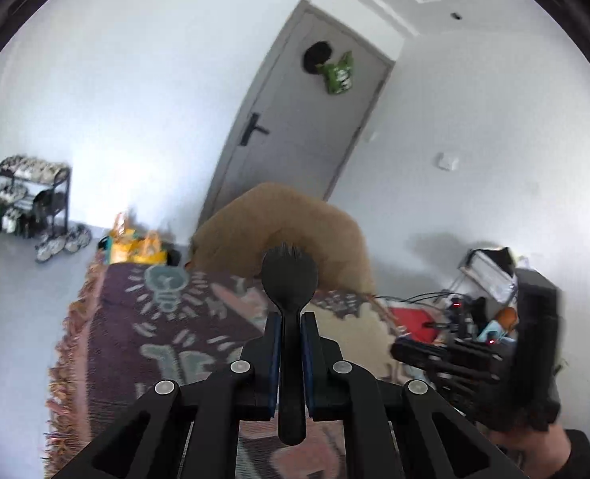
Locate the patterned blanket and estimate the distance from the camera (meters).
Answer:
(135,337), 0.250 meters

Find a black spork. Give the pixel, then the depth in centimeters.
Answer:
[289, 275], 13.5 centimeters

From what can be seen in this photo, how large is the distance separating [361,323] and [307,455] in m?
0.353

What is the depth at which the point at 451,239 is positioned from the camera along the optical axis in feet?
3.161

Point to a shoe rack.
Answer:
(31,197)

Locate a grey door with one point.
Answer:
(307, 129)

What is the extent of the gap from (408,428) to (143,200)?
169.2 centimetres

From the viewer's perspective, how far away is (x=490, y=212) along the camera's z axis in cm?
81.1

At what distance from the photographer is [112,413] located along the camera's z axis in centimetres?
14.9

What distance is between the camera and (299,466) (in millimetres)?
188

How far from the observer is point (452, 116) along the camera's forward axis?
40.25 inches

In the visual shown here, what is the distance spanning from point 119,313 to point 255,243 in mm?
451

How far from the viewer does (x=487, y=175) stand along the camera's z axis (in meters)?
0.836

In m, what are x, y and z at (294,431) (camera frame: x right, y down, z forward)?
(0.000, 0.068, 0.068)

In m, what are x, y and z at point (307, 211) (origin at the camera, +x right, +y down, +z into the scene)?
(0.039, -0.084, 0.745)

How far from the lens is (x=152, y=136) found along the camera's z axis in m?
1.204

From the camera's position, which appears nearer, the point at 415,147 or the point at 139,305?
the point at 139,305

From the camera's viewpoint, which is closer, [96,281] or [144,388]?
[144,388]

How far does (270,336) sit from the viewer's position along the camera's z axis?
9.9cm

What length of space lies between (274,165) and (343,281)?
1.119 m

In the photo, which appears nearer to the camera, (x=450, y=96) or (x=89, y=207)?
(x=450, y=96)

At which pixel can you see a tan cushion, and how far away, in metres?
(287, 221), 0.725 metres
